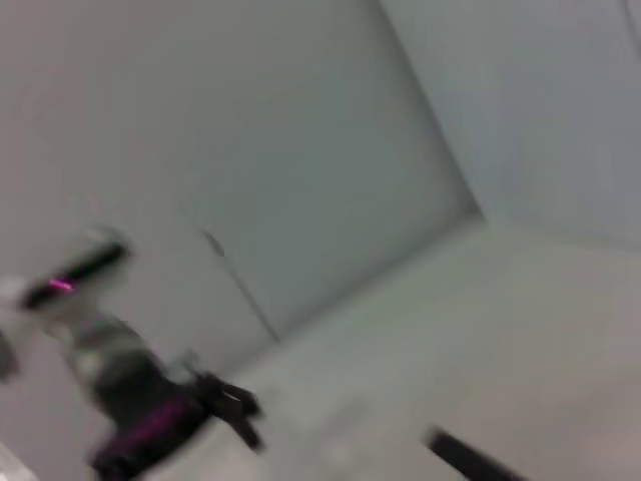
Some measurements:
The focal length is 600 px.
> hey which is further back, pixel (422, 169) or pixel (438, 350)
Pixel (422, 169)
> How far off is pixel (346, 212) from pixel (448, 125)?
Around 7.6 inches
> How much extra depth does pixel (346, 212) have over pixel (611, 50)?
Around 13.9 inches
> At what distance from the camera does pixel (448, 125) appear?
Around 34.2 inches
